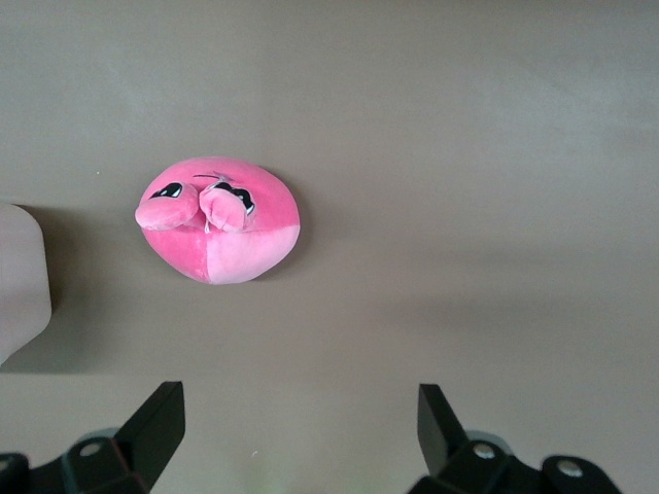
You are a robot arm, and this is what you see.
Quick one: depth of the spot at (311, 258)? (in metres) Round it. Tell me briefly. 0.57 m, roughly.
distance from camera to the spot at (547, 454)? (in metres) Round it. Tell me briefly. The spot at (547, 454) sits about 0.64 m away.
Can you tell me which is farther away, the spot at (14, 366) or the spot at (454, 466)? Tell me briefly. The spot at (14, 366) is the more distant one.
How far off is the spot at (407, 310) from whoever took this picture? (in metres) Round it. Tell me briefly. It's 0.59 m away.
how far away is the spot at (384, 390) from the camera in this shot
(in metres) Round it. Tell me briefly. Close to 0.62 m.
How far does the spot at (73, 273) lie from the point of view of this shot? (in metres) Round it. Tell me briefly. Roughly 0.57 m from the viewpoint.
